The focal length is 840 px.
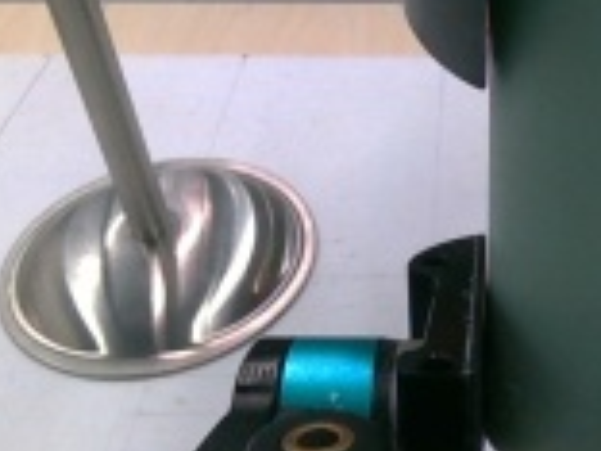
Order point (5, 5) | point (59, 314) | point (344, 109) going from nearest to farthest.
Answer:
point (59, 314)
point (344, 109)
point (5, 5)

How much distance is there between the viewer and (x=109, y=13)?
2.122ft

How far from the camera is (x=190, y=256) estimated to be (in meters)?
0.415

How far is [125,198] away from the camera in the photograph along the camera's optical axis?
399mm

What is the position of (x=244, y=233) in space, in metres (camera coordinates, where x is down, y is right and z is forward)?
(0.004, -0.025, 0.424)

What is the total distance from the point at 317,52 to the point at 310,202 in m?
0.162

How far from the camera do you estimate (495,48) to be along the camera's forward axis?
7.9 centimetres

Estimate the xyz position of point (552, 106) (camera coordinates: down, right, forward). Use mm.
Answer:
(-11, 23, 75)

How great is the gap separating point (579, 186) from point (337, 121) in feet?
1.408

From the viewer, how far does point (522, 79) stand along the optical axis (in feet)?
0.252

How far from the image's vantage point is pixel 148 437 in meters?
0.356

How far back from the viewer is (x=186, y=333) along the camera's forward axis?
387 mm

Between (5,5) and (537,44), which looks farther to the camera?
(5,5)

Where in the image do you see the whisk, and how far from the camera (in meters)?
(583,132), 0.074 meters

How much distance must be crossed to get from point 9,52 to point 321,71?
8.42 inches

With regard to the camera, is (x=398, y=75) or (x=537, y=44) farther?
(x=398, y=75)

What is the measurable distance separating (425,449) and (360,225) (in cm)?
35.9

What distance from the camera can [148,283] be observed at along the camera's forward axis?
40.7 centimetres
